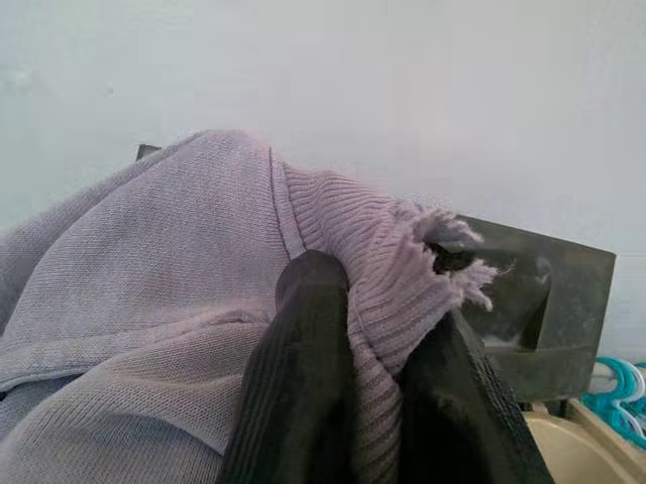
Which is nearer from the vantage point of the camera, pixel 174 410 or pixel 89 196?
pixel 174 410

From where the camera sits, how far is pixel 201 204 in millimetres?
112

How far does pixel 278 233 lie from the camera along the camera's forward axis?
0.353ft

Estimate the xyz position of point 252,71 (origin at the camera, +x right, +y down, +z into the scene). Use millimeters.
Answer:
(-69, -163, 401)

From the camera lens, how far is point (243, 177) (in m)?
0.111

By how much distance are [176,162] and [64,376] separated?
59 millimetres

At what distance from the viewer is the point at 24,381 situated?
9.5 cm

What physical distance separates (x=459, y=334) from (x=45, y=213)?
0.111 meters

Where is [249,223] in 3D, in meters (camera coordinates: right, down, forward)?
(-0.020, -0.004, 0.110)

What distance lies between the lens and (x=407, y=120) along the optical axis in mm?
446

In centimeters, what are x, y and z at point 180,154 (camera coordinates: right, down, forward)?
(-3.9, -2.3, 11.3)

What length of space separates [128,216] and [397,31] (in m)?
0.407

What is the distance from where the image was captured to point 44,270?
0.105m

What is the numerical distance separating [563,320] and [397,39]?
321 mm

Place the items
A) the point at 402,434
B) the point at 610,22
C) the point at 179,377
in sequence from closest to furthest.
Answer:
the point at 402,434 < the point at 179,377 < the point at 610,22

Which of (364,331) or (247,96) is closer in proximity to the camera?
(364,331)

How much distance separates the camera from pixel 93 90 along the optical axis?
1.215ft

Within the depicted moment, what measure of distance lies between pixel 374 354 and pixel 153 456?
0.046 meters

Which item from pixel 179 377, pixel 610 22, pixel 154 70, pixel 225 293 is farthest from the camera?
pixel 610 22

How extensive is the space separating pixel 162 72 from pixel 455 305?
0.398 meters

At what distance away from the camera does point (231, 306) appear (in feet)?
0.342

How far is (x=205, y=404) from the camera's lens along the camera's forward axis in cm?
7.8
